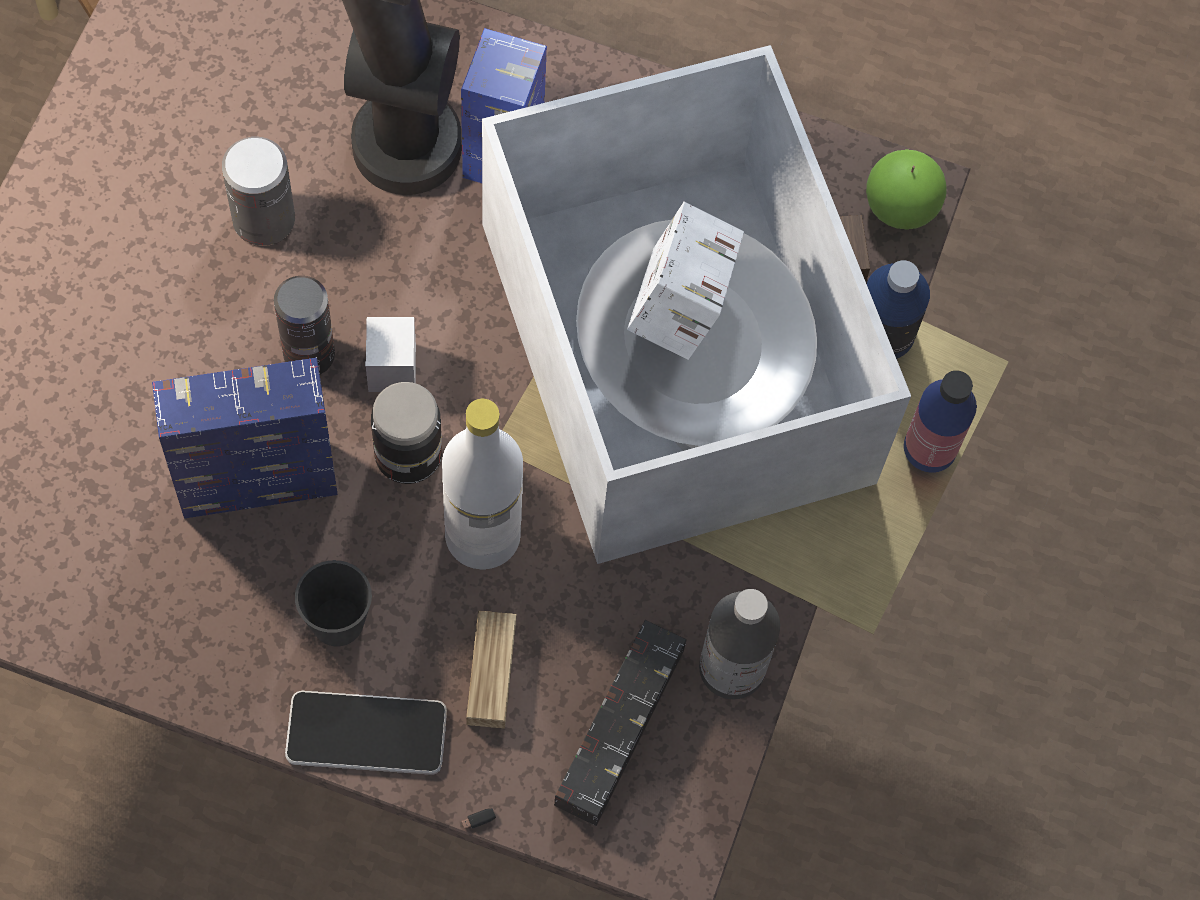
Input: Determine whether the can at pixel (304, 321) or the spot at pixel (621, 35) is closer to the camera.
Output: can at pixel (304, 321)
Input: i need the depth for the cup at pixel (334, 601)
[m] Roughly is fine.
Output: 2.4
Input: The cup at pixel (334, 601) and the box at pixel (686, 281): distance? [m] Roughly is fine.
Output: 0.5
